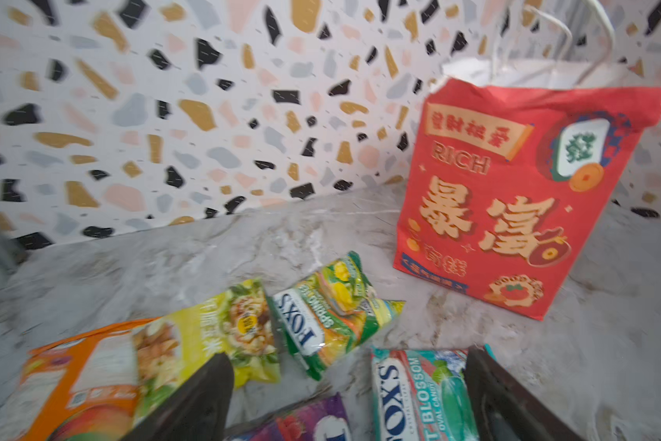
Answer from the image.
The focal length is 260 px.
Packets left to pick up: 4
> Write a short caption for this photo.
Colorful packets lie on a marbled surface near a red paper bag.
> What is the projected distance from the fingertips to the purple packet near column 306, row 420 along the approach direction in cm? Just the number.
8
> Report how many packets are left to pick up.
There are 4 packets left to pick up.
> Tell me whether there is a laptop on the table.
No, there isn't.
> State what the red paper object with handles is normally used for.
Carrying goods or gifts
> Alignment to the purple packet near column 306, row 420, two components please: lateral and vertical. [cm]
4 left and 17 down
